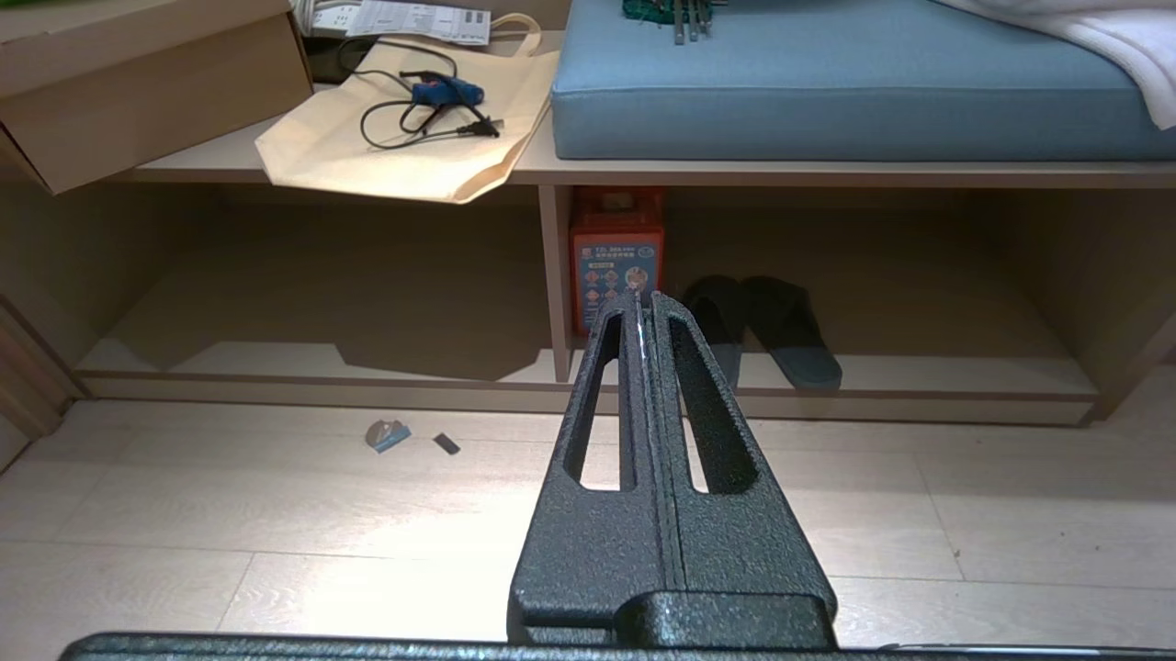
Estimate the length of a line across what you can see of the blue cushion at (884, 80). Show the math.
Actual size ≈ 58.7 cm
Edges: (555, 80), (1130, 80)
Size in pixels = 1130 - 555 = 575 px
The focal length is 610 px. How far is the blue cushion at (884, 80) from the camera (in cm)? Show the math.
Depth = focal length × actual size / size in pixels = 610 × 58.7 / 575 = 62.3 cm
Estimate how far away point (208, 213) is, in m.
1.230
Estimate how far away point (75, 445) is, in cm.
93.7
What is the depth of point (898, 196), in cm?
120.3
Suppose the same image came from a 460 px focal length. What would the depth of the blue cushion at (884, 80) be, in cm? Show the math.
Depth = focal length × actual size / size in pixels = 460 × 58.7 / 575 = 47.0 cm
